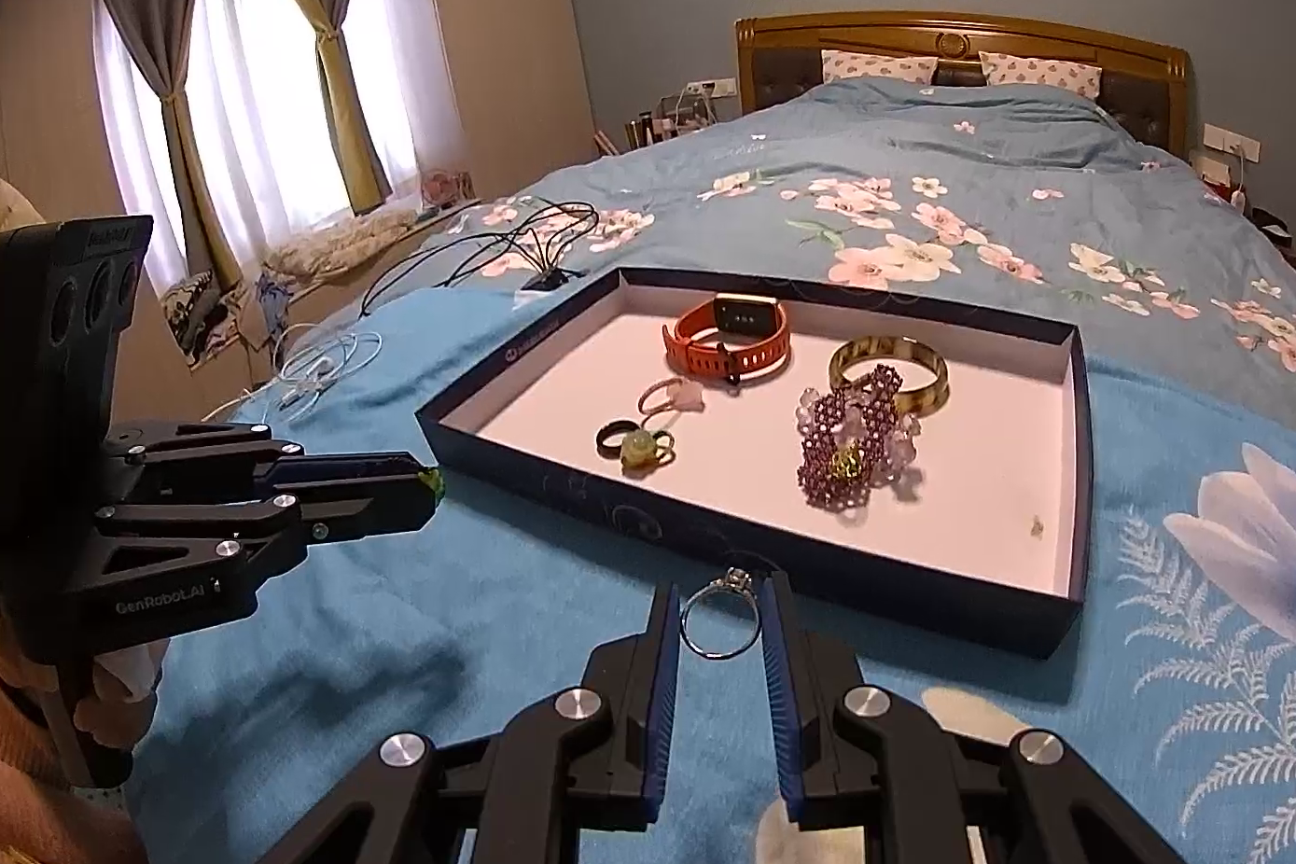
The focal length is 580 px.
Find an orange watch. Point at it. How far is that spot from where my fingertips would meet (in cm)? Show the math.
Where the fingertips would meet: at (722, 614), depth ≈ 12.9 cm
Orange watch: at (726, 313), depth ≈ 33.3 cm
Forward = object depth − fingertip depth = 33.3 − 12.9 = 20.4 cm
Right of the fingertips ≈ 0.4 cm
Down from the fingertips ≈ -12.1 cm
Straight-line distance = √(forward² + right² + down²) = √(20.4² + 0.4² + (-12.1)²) = 23.7 cm
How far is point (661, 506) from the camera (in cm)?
19.8
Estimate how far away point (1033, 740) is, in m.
0.07
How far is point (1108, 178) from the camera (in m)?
0.94
